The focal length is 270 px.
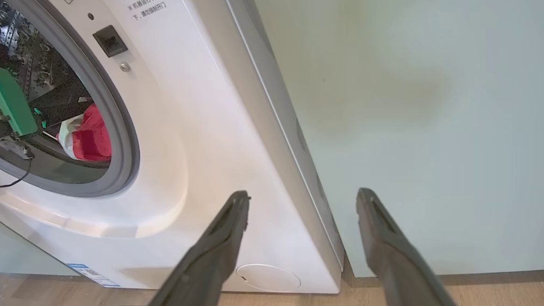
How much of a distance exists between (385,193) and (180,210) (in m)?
0.257

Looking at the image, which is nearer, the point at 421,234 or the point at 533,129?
the point at 533,129

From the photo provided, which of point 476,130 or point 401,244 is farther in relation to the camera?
point 476,130

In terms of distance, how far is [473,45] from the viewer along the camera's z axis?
0.540ft

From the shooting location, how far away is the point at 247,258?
409mm

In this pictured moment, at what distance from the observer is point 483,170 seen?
0.226 meters

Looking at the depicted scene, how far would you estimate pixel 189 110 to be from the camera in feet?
0.797

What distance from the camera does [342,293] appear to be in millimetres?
466

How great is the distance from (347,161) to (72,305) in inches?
34.88

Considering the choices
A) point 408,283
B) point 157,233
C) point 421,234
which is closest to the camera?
point 408,283

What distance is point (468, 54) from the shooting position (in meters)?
0.168

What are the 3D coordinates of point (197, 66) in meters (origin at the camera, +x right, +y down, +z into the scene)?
(-0.058, -0.067, 0.212)

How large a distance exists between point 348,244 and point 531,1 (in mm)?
298

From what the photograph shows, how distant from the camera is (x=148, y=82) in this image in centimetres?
25.2

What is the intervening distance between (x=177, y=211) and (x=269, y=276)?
7.43 inches

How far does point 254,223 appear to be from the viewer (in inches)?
13.37

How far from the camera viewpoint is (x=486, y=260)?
0.311 metres

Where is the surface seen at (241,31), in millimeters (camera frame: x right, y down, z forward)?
(-23, -90, 200)

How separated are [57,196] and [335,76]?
1.542 ft

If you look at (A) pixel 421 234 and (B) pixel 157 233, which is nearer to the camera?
(A) pixel 421 234

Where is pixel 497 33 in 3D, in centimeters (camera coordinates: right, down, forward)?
(14.8, -7.9, 15.7)

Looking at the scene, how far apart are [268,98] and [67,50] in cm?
18.5

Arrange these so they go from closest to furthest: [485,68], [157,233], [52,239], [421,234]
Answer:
[485,68], [421,234], [157,233], [52,239]
